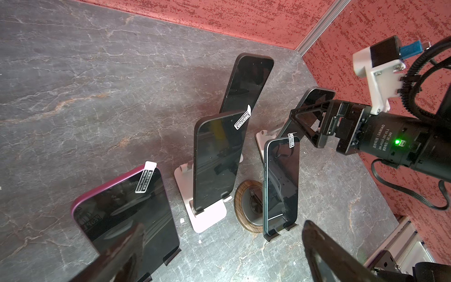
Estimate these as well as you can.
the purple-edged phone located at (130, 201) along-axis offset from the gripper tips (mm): 48
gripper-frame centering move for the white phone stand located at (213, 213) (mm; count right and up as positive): [-15, -149]
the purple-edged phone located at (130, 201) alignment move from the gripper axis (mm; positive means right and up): [-85, -26]
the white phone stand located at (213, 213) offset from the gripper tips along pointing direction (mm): 137
